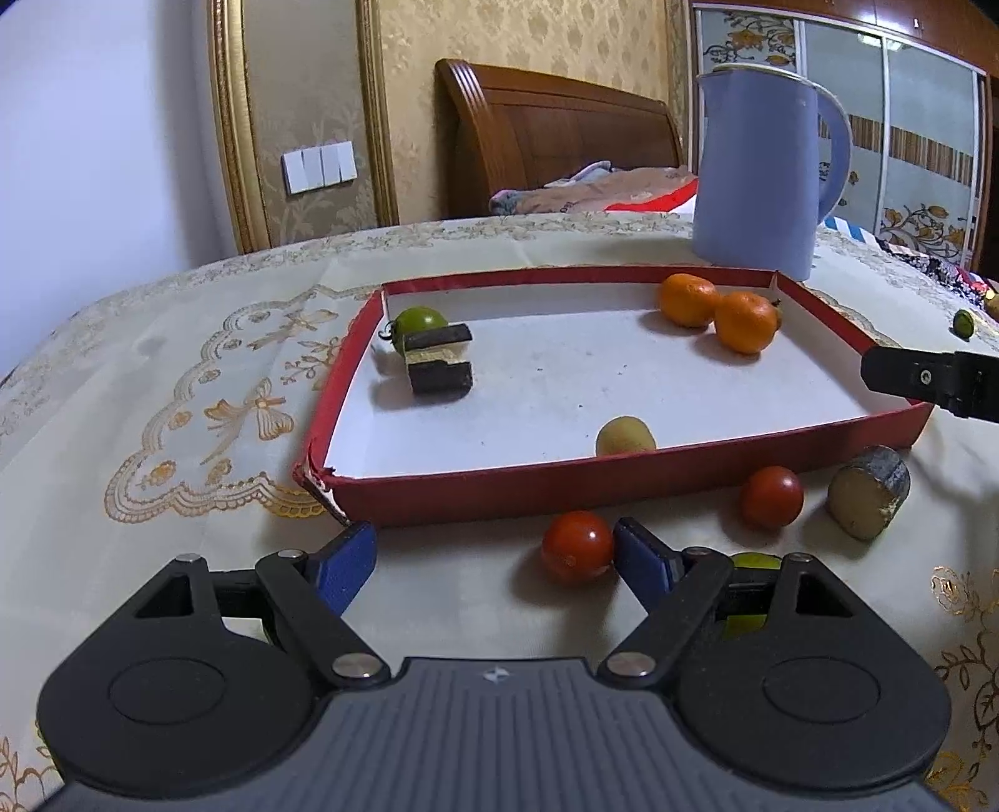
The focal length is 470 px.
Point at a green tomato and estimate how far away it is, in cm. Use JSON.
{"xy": [414, 320], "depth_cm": 26.2}
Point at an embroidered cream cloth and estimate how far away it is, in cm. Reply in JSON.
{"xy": [154, 424], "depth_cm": 24.8}
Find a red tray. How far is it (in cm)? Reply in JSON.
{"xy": [556, 336], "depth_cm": 30.6}
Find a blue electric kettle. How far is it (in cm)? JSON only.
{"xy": [761, 201], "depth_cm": 38.8}
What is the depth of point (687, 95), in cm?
231.6
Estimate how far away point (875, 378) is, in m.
0.149
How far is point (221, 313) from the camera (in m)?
0.399
